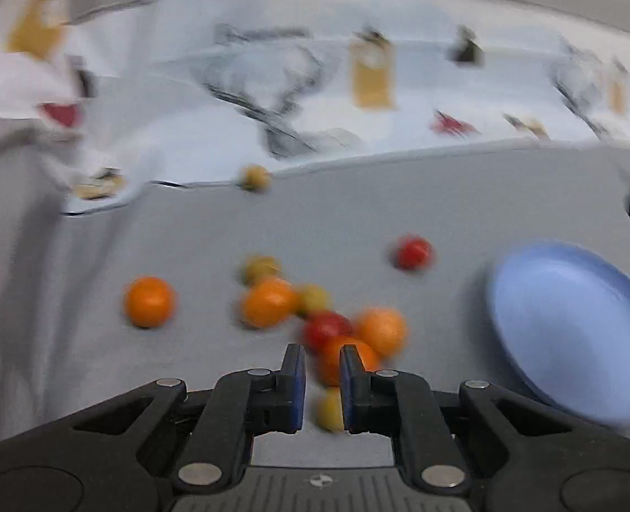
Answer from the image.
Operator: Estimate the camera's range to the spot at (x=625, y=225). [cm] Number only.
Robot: 43.5
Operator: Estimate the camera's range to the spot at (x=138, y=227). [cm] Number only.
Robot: 37.1
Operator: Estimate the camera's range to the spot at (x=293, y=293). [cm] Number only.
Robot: 30.9
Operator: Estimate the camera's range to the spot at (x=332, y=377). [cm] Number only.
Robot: 27.3
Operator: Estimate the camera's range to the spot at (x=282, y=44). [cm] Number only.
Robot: 50.3
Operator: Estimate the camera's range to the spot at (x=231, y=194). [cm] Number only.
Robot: 42.3
